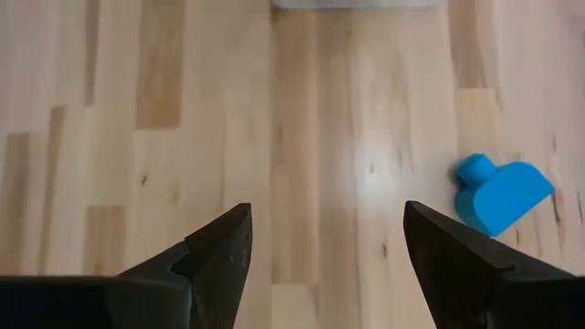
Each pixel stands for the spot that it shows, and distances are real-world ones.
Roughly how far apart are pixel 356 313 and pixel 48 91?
1.186ft

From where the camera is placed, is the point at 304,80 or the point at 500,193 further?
the point at 304,80

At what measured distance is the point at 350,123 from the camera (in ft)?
0.903

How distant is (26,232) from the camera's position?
0.910 ft

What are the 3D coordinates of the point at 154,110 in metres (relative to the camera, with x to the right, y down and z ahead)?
(-0.137, -0.054, 0.286)

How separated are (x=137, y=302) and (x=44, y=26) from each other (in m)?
0.385

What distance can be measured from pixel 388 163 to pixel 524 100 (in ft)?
0.454

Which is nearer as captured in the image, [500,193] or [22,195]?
[500,193]

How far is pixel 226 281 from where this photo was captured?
80 millimetres

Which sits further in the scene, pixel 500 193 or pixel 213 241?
pixel 500 193

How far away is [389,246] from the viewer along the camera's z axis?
0.260 meters

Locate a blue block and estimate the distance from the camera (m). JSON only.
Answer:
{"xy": [502, 194], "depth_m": 0.234}

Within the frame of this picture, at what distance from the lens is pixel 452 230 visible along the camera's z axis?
0.261ft

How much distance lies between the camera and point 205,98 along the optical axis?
28.5 centimetres

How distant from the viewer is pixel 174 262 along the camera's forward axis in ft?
0.212

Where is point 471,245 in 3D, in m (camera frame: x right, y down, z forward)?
(0.042, 0.019, 0.071)

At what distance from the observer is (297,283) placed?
0.261 meters

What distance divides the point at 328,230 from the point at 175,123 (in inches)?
6.89
